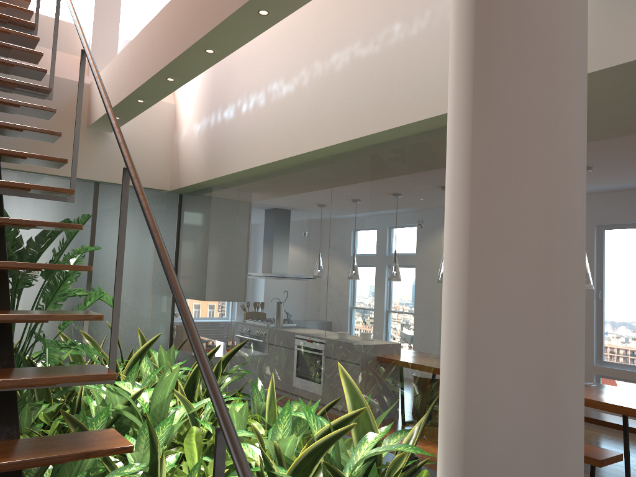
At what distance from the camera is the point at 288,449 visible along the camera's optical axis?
7.31 feet

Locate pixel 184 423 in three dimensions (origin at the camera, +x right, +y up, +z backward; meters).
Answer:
(-0.72, -1.00, -2.96)

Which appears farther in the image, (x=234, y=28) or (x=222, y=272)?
(x=222, y=272)

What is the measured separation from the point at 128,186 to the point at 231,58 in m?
2.72

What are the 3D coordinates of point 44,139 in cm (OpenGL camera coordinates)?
(-141, 51, -283)

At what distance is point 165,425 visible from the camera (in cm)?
242

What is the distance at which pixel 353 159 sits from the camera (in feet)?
10.4

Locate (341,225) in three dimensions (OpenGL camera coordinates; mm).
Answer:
(140, 74, -3217)

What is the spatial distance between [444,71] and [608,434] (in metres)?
5.17

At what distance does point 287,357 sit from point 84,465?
1580 millimetres

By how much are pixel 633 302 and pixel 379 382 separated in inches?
188

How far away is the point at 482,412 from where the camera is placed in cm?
120

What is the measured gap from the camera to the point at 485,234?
123 cm

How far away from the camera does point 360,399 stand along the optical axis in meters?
2.25

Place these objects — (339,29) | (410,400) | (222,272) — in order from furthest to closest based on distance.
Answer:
(222,272), (339,29), (410,400)

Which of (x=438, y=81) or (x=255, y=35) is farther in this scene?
(x=255, y=35)

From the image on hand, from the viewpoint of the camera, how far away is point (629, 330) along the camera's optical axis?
6315 millimetres

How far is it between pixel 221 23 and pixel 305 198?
4.12ft

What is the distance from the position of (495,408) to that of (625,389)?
13.8ft

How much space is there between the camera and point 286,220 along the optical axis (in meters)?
3.71

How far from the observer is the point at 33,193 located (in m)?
2.39

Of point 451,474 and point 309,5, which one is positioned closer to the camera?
point 451,474

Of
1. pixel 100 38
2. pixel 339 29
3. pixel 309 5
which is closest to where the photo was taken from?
pixel 339 29
